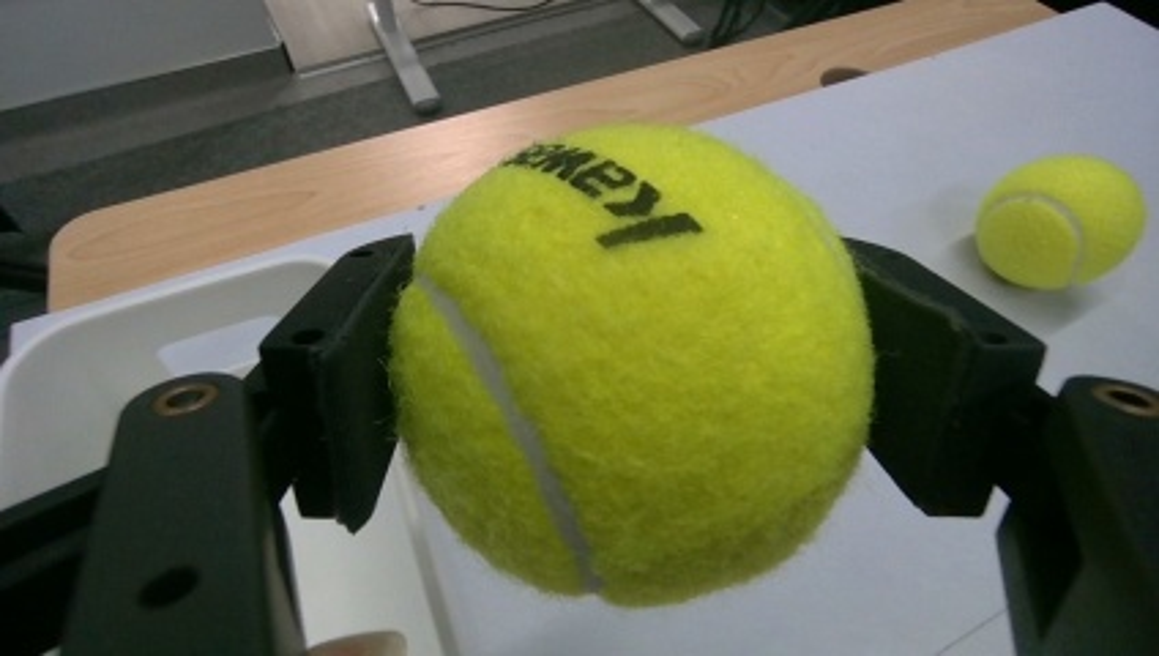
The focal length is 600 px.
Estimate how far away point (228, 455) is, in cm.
6.4
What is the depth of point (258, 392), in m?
0.08
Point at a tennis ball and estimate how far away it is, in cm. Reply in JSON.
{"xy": [632, 359], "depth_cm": 6.7}
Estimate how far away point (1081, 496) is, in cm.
6.2
